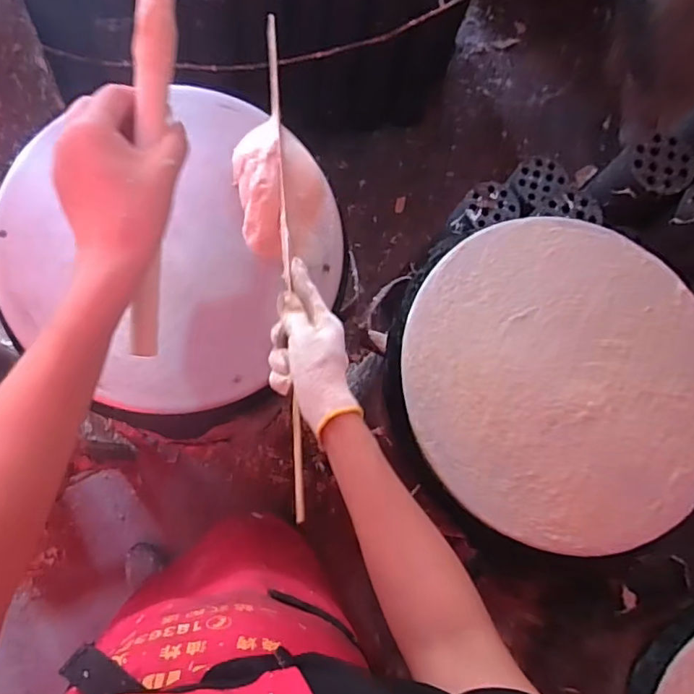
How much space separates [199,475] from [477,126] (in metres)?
1.26

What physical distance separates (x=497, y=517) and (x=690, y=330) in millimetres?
335

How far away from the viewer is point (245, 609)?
17.33 inches

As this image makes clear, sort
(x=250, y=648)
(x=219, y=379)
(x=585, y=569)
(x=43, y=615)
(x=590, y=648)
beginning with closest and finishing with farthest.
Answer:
(x=250, y=648)
(x=219, y=379)
(x=590, y=648)
(x=585, y=569)
(x=43, y=615)

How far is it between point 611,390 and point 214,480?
98.5cm

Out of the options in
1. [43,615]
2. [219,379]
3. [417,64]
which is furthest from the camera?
[417,64]

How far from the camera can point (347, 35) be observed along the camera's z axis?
124.7 cm

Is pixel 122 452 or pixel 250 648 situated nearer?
pixel 250 648

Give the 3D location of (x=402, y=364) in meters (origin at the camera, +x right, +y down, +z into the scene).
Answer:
(0.056, 0.023, 0.581)

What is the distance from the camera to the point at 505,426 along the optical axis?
1.879 feet

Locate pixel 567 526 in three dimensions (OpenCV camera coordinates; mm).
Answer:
(227, 191, 562)

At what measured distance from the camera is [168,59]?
35.4cm

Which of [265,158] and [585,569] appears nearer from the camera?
[265,158]

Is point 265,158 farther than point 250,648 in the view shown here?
Yes

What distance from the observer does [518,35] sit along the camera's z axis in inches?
69.57

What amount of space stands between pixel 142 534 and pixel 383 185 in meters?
1.16

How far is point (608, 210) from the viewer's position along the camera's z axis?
3.004ft

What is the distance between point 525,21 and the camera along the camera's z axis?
1801mm

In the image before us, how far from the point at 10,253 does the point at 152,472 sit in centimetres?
84.7

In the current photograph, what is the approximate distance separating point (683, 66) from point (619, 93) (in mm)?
149

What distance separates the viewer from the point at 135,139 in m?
0.35

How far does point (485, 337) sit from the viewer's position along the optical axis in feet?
1.99

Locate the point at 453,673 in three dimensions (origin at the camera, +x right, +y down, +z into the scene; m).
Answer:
(0.075, 0.232, 0.355)
